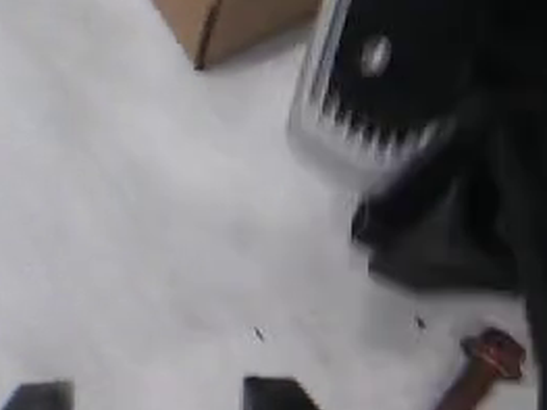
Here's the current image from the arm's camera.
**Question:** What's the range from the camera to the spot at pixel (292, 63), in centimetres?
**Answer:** Roughly 37 cm.

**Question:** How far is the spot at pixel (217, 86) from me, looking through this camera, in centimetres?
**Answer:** Roughly 36 cm.

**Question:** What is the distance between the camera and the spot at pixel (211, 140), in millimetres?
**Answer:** Roughly 349 mm.

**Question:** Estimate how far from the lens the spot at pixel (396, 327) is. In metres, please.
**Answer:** Roughly 0.34 m.

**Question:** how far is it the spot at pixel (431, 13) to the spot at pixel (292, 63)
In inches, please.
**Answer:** Roughly 7 in.

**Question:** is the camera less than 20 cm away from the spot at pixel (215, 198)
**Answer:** No.

